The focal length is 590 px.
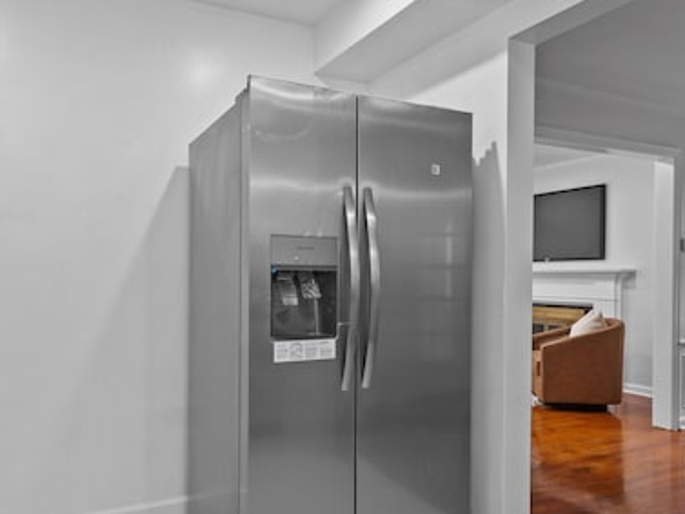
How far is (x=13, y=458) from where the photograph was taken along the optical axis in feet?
8.17

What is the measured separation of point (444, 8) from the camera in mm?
2555

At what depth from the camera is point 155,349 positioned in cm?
283

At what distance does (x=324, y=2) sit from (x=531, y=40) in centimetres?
103

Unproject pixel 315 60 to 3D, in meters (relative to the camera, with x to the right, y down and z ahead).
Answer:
(-0.16, -1.07, 3.28)

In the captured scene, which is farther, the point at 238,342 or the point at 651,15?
the point at 651,15

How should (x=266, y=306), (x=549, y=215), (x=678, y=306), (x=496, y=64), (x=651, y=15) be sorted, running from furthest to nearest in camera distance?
(x=549, y=215), (x=678, y=306), (x=651, y=15), (x=496, y=64), (x=266, y=306)

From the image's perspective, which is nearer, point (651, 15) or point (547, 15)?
point (547, 15)

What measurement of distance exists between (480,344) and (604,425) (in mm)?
3186

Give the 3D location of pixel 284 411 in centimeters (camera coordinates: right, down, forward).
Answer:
(-22, 57, 213)

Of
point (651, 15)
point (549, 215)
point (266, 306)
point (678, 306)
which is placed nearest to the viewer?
point (266, 306)

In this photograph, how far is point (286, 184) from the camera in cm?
216

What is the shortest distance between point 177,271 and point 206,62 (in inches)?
42.3

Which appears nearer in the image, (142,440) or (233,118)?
(233,118)

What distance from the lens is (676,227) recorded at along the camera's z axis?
517 centimetres

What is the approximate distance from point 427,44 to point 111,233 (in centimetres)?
178

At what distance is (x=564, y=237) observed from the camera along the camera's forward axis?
7.15 m

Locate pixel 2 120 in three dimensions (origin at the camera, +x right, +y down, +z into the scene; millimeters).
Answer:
(-1506, -602, 2534)

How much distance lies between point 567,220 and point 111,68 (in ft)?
18.8

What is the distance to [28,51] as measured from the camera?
8.51ft

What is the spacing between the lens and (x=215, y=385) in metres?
2.43

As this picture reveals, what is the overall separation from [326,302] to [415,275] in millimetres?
386

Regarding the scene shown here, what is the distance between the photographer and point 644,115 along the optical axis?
4.94 m
